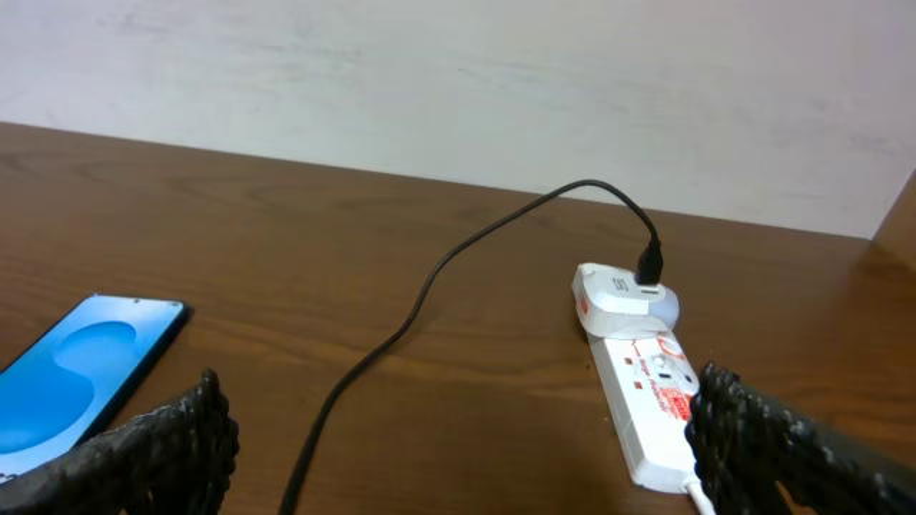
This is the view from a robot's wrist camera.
1. gripper has to go left to reach the phone at (72, 379)? (Y/N)
Y
2. Along the approach direction, how far must the gripper still advance to reach the phone at (72, 379) in centimeters? Leave out the unit.
14.8
